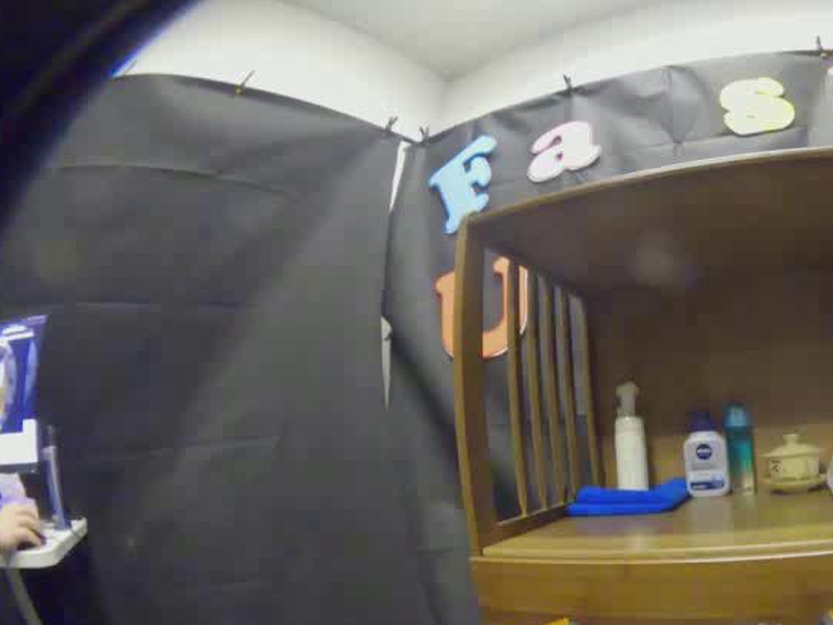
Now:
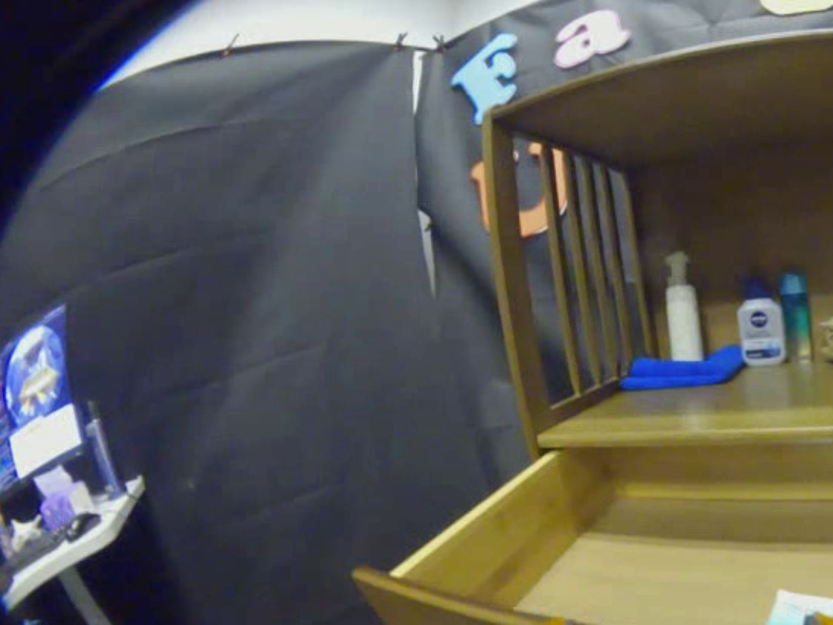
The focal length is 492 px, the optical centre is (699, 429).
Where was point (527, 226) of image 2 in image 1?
[488, 346]
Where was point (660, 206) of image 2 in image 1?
[614, 337]
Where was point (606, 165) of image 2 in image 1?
[567, 289]
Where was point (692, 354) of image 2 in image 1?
[638, 484]
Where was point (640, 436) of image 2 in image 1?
[586, 553]
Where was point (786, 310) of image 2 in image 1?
[730, 442]
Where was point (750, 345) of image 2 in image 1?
[694, 477]
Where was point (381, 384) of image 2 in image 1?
[328, 488]
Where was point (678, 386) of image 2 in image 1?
[623, 513]
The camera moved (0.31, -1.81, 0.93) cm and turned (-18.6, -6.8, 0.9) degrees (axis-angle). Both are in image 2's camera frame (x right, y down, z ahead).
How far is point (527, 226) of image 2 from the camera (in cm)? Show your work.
Same point in image 1: (488, 346)
Lens distortion: too large to triangulate
Depth ≈ 102.2 cm
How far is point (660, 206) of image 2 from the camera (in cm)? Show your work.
Same point in image 1: (614, 337)
Lens distortion: too large to triangulate
Depth ≈ 67.3 cm
